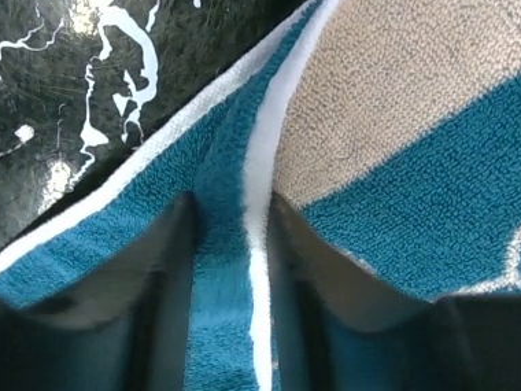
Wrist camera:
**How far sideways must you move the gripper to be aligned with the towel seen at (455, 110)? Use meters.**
right by 0.054m

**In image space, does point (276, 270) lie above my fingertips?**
no

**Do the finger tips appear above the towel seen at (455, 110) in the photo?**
no

